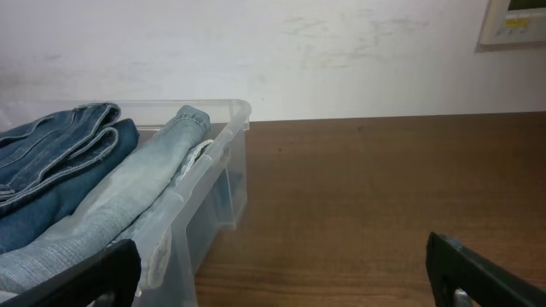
Tell me whether the pale denim garment at (122, 196) is left or right of the end effector. -> Left.
What forward advance puts the fingertips level with the pale denim garment at (122, 196)? -> 0.121 metres.
